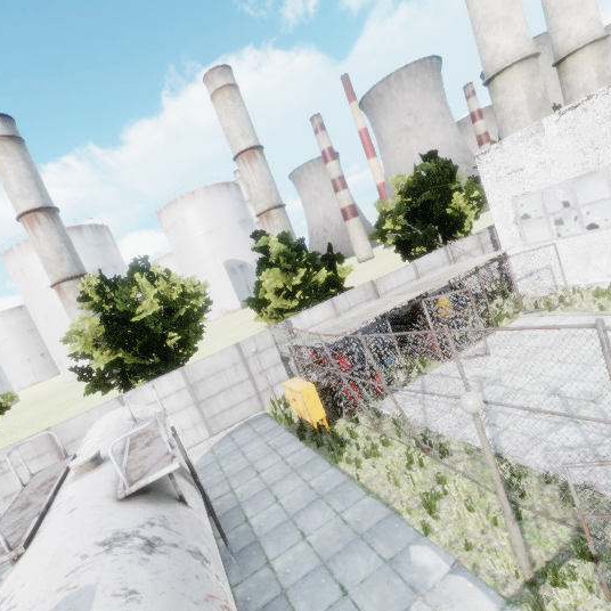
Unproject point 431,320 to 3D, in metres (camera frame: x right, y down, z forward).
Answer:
(5.61, 0.75, 16.77)

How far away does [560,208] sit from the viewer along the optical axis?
73.1 feet

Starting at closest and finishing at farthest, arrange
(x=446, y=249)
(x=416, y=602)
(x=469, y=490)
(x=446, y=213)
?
(x=416, y=602) < (x=469, y=490) < (x=446, y=249) < (x=446, y=213)

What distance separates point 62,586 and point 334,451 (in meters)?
9.41

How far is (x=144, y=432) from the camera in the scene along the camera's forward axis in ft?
25.7

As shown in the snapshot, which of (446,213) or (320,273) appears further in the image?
(446,213)

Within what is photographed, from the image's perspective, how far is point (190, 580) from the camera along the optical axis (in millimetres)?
3901

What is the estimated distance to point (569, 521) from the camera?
6.64 metres

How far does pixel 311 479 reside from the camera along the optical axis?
10.9 meters

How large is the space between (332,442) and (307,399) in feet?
5.68

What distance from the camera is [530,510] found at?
23.8 ft

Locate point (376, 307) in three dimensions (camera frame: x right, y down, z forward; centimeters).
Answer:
(313, 13, 1655)

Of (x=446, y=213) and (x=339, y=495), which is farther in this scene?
(x=446, y=213)

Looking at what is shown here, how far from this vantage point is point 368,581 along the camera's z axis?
22.5 feet

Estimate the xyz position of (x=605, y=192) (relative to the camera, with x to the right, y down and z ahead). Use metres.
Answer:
(18.37, -6.86, 24.04)

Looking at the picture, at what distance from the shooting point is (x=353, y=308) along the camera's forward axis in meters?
20.8

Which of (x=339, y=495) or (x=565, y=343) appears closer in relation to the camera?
(x=339, y=495)

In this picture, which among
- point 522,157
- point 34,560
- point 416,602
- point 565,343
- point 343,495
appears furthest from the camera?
point 522,157

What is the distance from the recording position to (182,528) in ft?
16.3

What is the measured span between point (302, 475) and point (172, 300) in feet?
42.6

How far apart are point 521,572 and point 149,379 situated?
56.7 ft

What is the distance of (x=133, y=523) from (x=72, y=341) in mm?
15570

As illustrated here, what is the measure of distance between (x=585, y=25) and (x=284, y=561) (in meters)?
34.4
